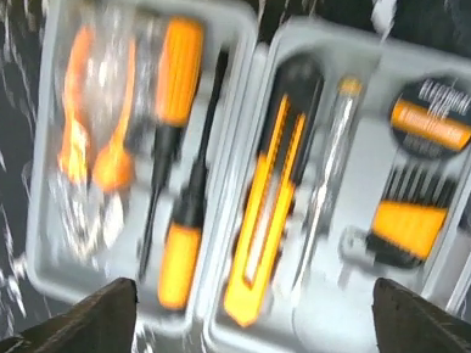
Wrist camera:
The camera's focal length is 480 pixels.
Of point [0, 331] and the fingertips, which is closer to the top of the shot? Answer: The fingertips.
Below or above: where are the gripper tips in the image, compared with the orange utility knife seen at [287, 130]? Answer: Below.
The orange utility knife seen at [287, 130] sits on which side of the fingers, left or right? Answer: right
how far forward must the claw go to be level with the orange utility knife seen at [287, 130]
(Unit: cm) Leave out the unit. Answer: 12.9
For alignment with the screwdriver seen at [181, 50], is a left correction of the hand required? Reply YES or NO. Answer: YES.
